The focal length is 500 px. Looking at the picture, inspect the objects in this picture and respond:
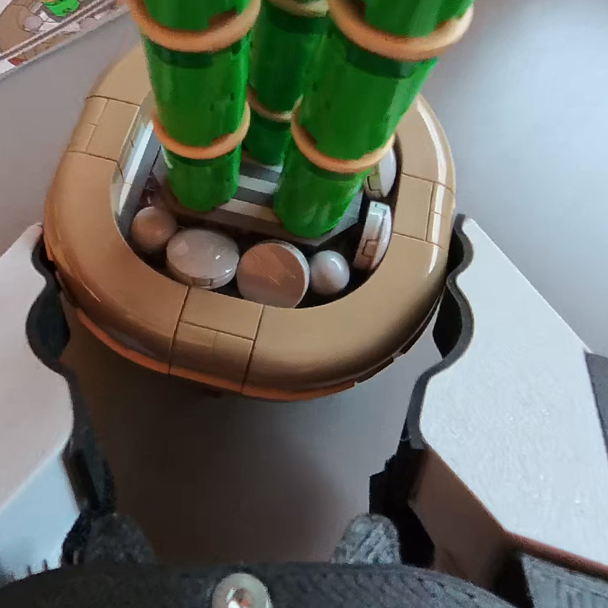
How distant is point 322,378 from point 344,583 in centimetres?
5.3

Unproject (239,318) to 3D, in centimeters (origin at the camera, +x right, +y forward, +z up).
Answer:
(-1.5, 10.3, -0.2)

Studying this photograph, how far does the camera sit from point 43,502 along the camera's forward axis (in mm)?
66

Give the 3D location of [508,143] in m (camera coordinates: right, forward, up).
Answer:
(0.076, 0.196, 0.064)

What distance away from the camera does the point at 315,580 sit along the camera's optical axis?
0.055 meters

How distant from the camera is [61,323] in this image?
102mm

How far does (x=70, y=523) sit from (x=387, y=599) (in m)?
0.047

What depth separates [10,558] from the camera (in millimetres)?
63

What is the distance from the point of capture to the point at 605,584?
0.205ft

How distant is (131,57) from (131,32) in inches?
3.29

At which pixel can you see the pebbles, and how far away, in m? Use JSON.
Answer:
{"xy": [200, 258], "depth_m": 0.105}

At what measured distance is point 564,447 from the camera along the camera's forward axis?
0.250 feet

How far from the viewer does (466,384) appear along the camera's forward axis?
0.084 metres

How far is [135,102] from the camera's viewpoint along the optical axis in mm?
110
